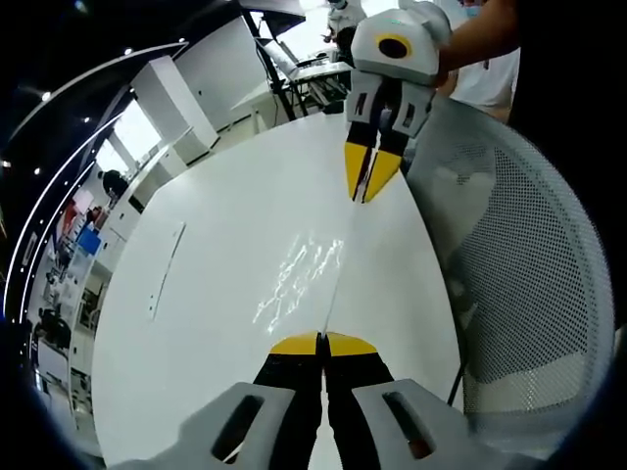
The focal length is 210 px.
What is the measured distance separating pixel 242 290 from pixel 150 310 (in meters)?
0.309

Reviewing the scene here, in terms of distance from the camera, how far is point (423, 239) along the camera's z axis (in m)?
0.266

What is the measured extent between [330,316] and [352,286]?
0.048m

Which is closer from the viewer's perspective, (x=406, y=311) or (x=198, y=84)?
(x=406, y=311)

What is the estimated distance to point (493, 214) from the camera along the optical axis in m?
0.175

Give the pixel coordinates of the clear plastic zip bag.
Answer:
(299, 274)

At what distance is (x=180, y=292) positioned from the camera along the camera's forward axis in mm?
361

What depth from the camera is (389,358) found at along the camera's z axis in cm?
19.3

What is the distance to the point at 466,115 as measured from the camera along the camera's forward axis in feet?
0.616

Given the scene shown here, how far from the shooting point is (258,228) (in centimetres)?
39.2

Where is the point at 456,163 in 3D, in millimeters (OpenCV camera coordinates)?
(189, -99, 228)

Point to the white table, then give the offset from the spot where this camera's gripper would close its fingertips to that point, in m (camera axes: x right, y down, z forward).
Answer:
(216, 323), offset (-0.167, 0.096, 0.166)

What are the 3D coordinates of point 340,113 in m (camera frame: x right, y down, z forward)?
(0.075, -0.421, 0.627)

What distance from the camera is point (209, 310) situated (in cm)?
31.1

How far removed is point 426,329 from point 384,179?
0.568 ft

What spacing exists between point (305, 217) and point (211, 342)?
271 millimetres

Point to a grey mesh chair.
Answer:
[529, 284]

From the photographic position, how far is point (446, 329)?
0.188m

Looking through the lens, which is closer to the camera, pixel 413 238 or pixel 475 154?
pixel 475 154
